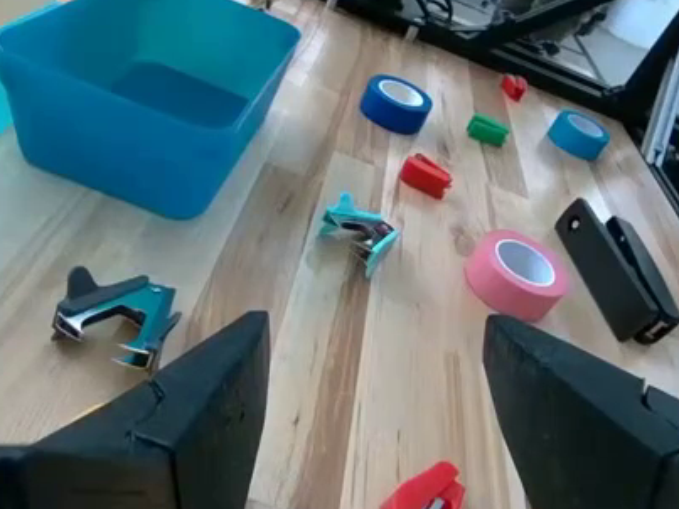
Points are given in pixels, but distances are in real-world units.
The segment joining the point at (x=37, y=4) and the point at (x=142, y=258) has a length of 0.176 m.
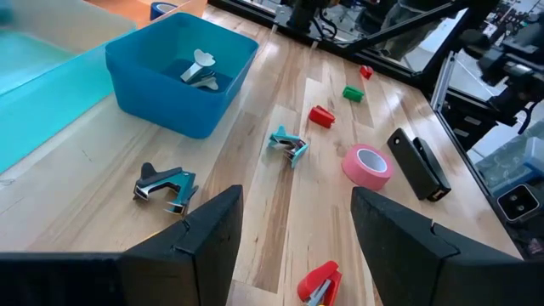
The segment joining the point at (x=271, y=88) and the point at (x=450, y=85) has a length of 0.585 m.
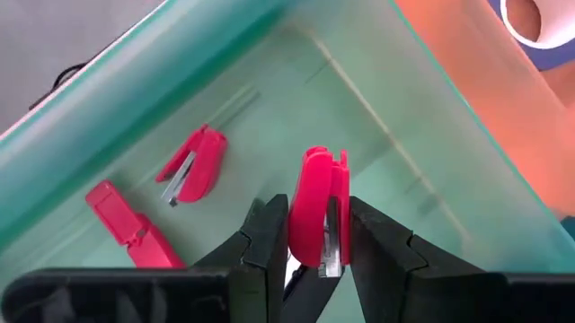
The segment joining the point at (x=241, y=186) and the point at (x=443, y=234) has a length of 0.119 m.
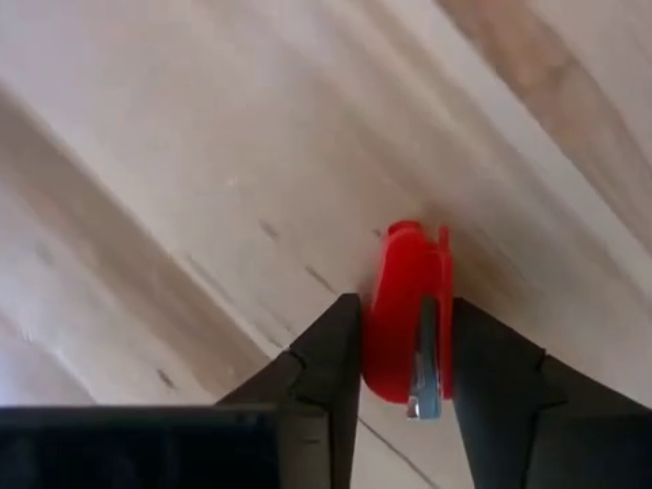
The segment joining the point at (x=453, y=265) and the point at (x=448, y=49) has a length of 0.046 m.
